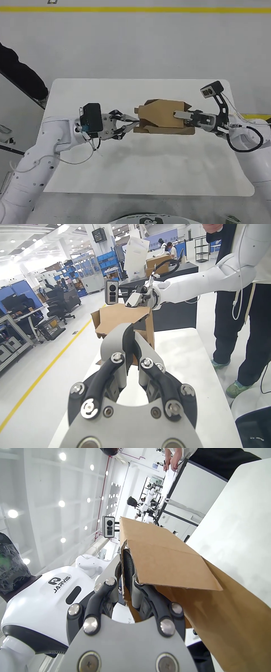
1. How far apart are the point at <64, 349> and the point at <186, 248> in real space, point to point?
It's about 7.35m.
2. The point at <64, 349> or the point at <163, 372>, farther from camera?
The point at <64, 349>.
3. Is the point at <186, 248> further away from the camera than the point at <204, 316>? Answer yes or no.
yes
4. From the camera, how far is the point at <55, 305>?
It's roughly 3.45m from the lens.
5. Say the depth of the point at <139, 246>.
That's 1.02m.
